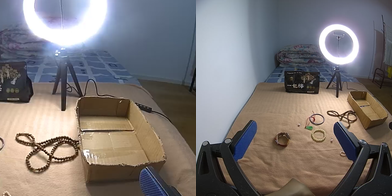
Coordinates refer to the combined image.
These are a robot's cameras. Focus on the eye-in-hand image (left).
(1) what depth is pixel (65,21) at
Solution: 19.2 in
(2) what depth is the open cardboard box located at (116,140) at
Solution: 16.6 in
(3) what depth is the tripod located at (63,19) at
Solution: 19.1 in
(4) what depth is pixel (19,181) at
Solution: 10.8 in
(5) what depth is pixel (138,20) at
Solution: 67.6 in
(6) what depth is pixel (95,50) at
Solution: 67.1 in
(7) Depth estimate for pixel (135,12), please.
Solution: 65.8 in
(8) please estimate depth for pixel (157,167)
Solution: 11.8 in
